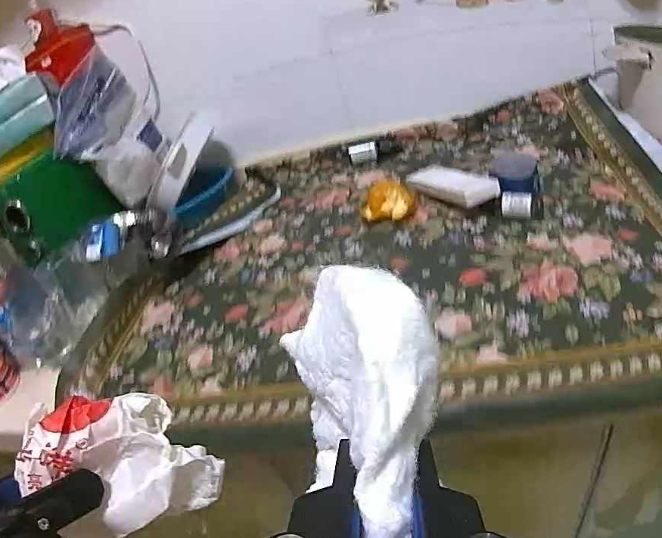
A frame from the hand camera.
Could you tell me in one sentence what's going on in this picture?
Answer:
A gripper holds a crumpled white cloth or tissue in front of a table with a dark floral cover, with assorted items on it and clutter to the left.
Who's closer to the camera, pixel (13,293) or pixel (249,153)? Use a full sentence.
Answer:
Of the two, pixel (13,293) and pixel (249,153), the one nearest the camera is pixel (13,293).
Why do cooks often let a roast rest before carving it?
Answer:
So it keeps more of its juices
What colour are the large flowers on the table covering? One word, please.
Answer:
Pink
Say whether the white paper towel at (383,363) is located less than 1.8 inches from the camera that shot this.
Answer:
no
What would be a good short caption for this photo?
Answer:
A gripper holding something soft and white by a cluttered, flower-patterned table.
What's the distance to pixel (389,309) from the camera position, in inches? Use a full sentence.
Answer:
Along the camera's viewing axis, pixel (389,309) is 4.6 inches out.
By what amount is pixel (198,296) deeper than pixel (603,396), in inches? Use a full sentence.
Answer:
With pixel (603,396) set to zero depth, pixel (198,296) sits at 11.1 inches.
